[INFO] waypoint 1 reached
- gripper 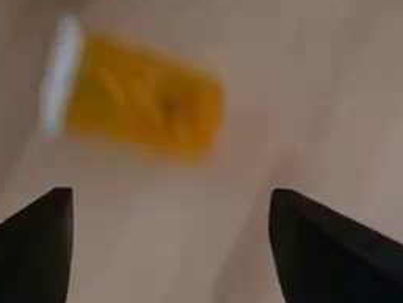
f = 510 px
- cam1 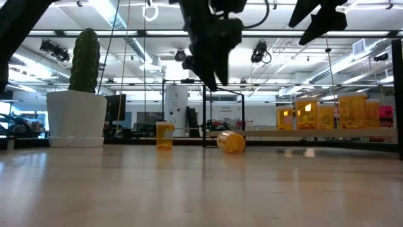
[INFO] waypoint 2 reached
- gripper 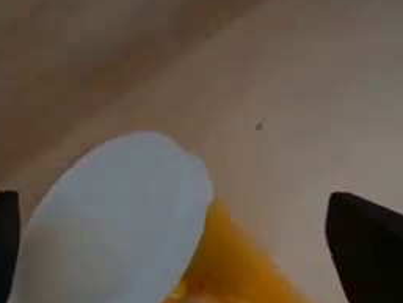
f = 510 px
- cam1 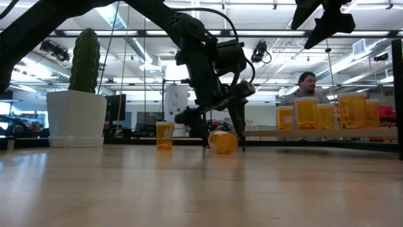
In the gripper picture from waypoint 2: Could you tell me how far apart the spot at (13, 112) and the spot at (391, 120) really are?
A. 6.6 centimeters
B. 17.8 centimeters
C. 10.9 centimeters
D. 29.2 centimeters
C
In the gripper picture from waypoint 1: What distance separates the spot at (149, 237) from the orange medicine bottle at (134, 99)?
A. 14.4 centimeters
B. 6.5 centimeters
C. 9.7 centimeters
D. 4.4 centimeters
B
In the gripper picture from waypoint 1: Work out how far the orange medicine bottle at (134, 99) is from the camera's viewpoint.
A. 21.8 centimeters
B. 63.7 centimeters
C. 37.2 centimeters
A
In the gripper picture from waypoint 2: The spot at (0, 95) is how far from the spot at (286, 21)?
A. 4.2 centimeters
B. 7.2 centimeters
B
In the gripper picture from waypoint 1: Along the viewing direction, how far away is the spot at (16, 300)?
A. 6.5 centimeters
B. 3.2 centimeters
A
